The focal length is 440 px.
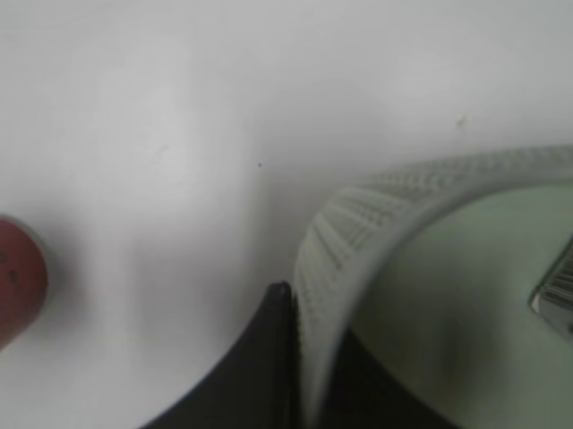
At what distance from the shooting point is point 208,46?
18.7 centimetres

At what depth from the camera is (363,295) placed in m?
0.182

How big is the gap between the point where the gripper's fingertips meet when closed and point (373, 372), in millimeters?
45

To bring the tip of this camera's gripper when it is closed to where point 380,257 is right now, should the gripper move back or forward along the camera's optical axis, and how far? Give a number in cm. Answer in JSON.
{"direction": "forward", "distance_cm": 5.4}

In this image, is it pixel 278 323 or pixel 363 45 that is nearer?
pixel 278 323

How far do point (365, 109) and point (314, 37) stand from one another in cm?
3.7

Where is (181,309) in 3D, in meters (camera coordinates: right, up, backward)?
(-0.049, -0.052, -0.207)

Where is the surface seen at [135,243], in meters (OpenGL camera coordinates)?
(-0.069, -0.020, -0.201)

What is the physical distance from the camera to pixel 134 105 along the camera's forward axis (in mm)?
190

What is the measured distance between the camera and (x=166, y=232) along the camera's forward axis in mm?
201

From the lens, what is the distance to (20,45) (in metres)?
0.179

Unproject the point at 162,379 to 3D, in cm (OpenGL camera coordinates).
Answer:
(-5.9, -8.6, -21.2)

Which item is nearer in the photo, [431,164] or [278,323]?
[278,323]

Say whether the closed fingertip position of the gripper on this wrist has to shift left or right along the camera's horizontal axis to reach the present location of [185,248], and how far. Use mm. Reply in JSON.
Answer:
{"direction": "left", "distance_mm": 49}

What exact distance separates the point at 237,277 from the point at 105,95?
0.323 feet

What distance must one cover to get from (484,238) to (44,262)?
188 millimetres

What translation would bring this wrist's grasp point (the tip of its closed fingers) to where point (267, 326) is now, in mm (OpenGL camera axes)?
(-6, 5, 27)

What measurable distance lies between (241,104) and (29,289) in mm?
119

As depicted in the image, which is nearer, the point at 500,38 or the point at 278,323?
the point at 278,323

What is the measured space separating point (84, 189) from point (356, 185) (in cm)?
11.9

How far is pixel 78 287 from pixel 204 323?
0.059 meters

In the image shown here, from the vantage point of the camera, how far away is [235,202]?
20.0cm

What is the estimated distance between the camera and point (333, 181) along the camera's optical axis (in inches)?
7.74

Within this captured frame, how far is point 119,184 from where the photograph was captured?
19.5 cm

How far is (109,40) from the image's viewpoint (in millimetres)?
184
